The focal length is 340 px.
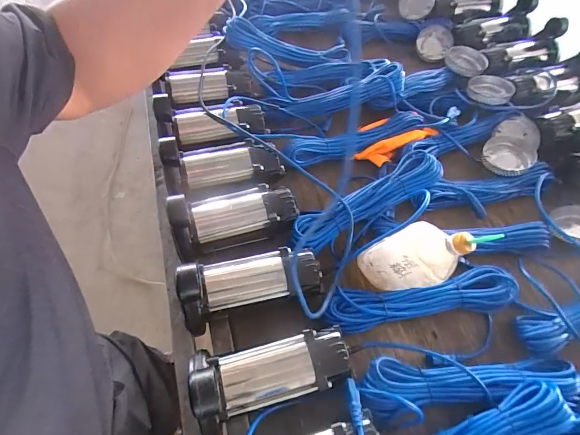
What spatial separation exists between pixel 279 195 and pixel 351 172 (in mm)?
241

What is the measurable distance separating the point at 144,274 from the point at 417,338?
45.63 inches

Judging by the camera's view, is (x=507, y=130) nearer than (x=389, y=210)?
No

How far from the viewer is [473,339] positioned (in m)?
0.637

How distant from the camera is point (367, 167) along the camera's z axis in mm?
800

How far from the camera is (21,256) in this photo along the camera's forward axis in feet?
0.793

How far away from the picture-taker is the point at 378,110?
0.864m

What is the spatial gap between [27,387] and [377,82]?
32.60 inches

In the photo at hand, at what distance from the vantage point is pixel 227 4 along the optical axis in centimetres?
96.8

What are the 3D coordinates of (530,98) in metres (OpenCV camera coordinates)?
(0.607, -0.301, 0.883)

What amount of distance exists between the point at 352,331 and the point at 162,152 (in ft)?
1.524

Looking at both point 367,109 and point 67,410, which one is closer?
point 67,410

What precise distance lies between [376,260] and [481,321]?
0.243 m

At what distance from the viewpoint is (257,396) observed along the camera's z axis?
49.0 centimetres

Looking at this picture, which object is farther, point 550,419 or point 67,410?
point 550,419

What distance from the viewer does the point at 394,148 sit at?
79.4 centimetres

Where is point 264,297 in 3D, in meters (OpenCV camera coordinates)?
(-0.042, 0.133, 0.569)

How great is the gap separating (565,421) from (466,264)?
27.3 cm

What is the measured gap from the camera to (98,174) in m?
1.815

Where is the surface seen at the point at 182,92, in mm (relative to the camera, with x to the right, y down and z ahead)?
(-253, -294, 797)

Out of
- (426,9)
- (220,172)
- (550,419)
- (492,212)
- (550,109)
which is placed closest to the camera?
(550,419)

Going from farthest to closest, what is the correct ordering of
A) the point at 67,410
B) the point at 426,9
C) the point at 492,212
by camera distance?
the point at 426,9 > the point at 492,212 > the point at 67,410

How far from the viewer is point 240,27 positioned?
85.2 centimetres
